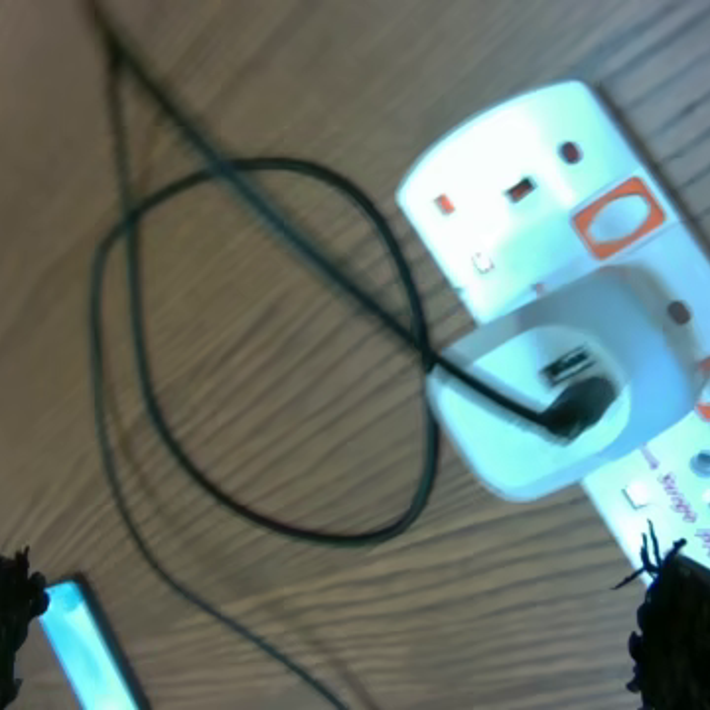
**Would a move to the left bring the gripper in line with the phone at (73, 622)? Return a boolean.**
True

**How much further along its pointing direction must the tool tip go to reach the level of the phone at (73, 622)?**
25.3 cm

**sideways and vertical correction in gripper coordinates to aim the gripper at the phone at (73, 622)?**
18.8 cm left; 28.5 cm down

